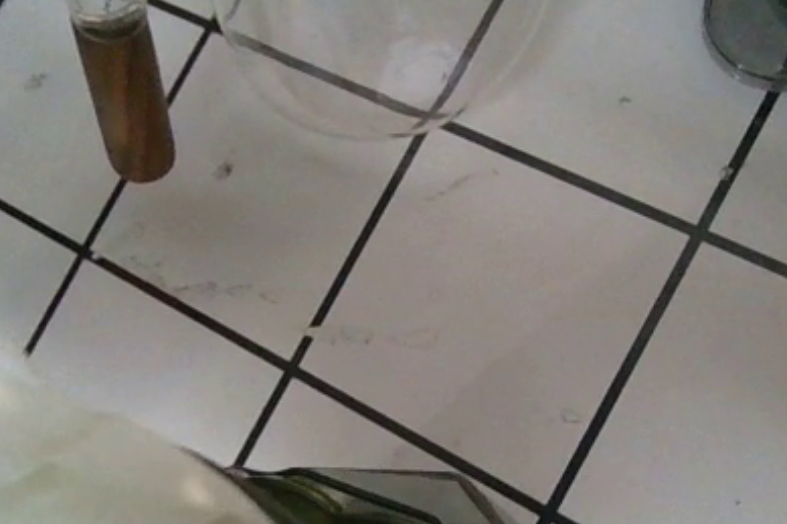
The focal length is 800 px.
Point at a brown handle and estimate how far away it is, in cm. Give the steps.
Location: (120, 57)
Edge pixels: (97, 107), (163, 90)
Apparent size = √((163 − 97)² + (107 − 90)²) = 68 px
True size ≈ 2.0 cm
Depth = focal length × true size ÷ apparent size = 800 × 2.0 ÷ 68 = 23.5 cm
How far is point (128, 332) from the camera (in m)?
0.294
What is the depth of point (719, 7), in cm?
25.4
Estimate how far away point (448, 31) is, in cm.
28.3
